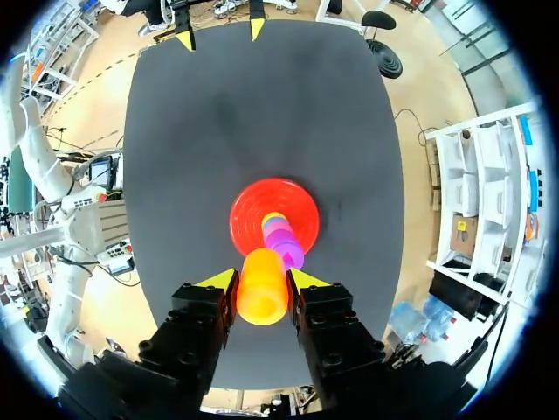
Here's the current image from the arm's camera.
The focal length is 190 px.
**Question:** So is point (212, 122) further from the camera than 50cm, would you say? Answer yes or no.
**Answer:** No.

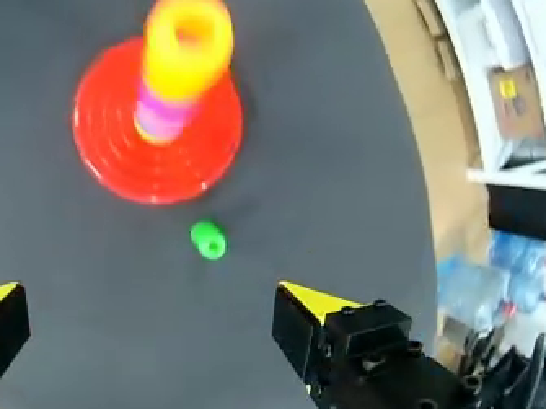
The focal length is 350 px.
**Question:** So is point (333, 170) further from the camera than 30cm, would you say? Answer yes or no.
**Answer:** Yes.

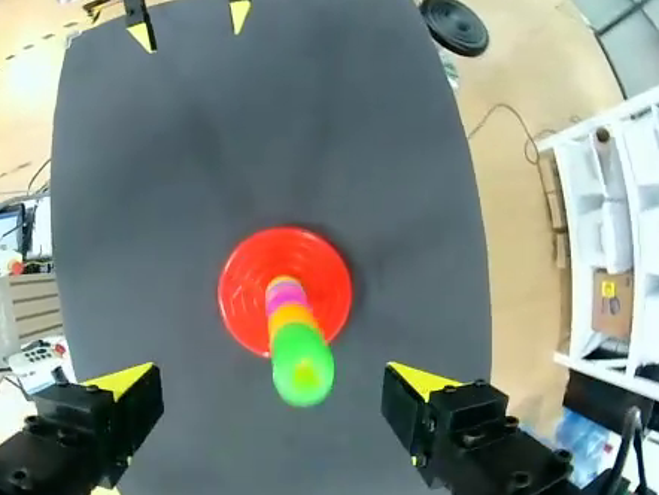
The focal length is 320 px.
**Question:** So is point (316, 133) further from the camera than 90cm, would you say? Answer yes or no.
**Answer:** No.

